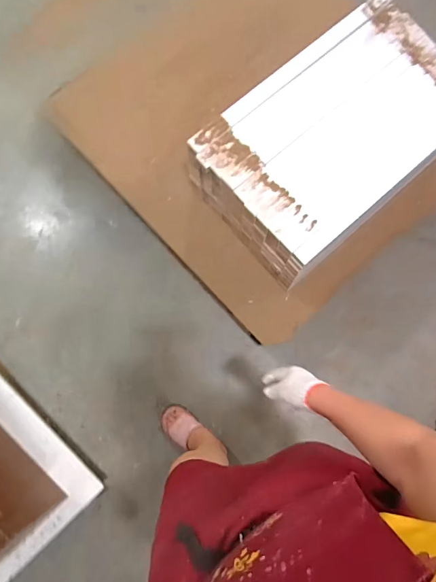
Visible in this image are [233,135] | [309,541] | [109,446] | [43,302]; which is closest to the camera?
[309,541]

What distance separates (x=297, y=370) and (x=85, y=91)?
1.342m

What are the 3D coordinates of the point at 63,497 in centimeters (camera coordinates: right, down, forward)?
(-45.1, 60.8, 109.7)

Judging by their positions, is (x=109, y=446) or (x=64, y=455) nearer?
(x=64, y=455)

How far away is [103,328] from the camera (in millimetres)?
1334

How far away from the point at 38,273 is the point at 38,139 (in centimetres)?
48.7

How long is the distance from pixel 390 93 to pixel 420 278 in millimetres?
634

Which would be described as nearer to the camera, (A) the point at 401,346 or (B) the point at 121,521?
(B) the point at 121,521

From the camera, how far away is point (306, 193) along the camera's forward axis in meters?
1.068

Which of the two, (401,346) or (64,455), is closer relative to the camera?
(64,455)

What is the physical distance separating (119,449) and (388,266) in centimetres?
116.2

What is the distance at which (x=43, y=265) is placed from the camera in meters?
1.417

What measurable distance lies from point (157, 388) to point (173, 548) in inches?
30.75

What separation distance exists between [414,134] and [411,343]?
2.311ft

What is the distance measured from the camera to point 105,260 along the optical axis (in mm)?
1389

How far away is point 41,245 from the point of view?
4.721 ft

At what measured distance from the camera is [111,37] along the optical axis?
5.027 ft

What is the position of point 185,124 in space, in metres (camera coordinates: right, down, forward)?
(-0.107, -0.563, 1.424)

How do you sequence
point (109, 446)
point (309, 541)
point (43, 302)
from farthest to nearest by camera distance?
point (43, 302) → point (109, 446) → point (309, 541)

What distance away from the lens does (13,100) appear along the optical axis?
1525mm

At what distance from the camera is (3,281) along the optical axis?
139.9cm

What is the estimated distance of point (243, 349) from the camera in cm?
127.4

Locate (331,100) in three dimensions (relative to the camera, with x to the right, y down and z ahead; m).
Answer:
(0.341, -0.553, 1.188)
